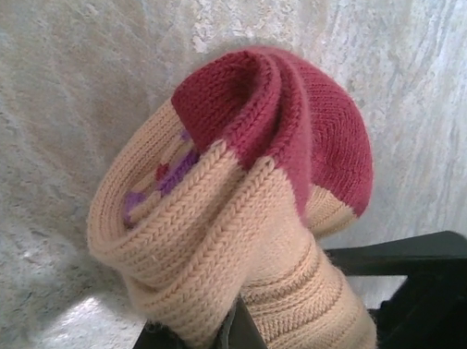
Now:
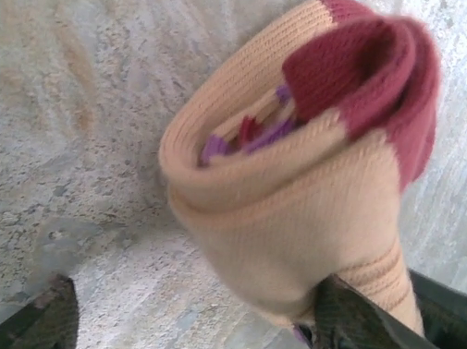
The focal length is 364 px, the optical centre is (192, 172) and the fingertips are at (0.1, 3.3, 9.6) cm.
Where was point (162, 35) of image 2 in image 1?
[10, 188]
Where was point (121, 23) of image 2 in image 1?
out of view
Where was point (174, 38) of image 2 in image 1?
[27, 188]
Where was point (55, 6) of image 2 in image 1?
out of view
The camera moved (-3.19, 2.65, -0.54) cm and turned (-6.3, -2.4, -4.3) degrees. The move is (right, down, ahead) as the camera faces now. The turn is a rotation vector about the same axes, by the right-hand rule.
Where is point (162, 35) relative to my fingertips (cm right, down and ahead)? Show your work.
Same point in image 1: (10, 188)
Lens distortion: small
With the camera's turn undone = (10, 188) rotated by (6.3, 2.4, 4.3) degrees = (29, 135)
Parallax in x = 29 - 162 = -133 px
Pixels from centre = 29 - 192 = -163 px
Depth = (focal length × move right - pixels from centre × move ahead) / parallax = (364 × (-3.19) - (-163) × (-0.54)) / (-133) = (-1161.16 - 88.02) / (-133) = -1249.18 / (-133) = 9.4 cm
Right of the camera = (x - centre x) × depth / focal length = (162 - 192) × 9.4 / 364 = -0.8 cm
Down from the camera = (y - centre y) × depth / focal length = (35 - 172) × 9.4 / 364 = -3.5 cm
From the fingertips = (right, down, depth) - fingertips = (-0.8, -3.5, 9.4) - (0.1, 3.3, 9.6) = (-0.9, -6.8, -0.2) cm
Between the fingers? no
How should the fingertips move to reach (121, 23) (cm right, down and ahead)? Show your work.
Same point in image 1: out of view, so can't triangulate
Estimated depth ≈ 8.7 cm
Right of the camera = (x - centre x) × depth / focal length = (121 - 192) × 8.7 / 364 = -1.7 cm
Down from the camera = (y - centre y) × depth / focal length = (23 - 172) × 8.7 / 364 = -3.6 cm
From the fingertips = (right, down, depth) - fingertips = (-1.7, -3.6, 8.7) - (0.1, 3.3, 9.6) = (-1.8, -6.9, -0.9) cm
Between the fingers? no
